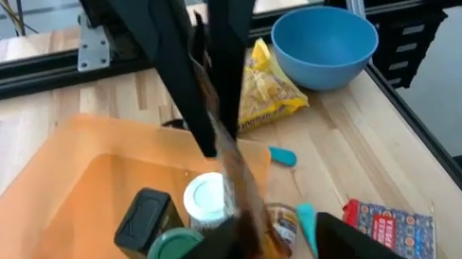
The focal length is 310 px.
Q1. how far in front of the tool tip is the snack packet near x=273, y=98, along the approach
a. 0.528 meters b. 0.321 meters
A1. b

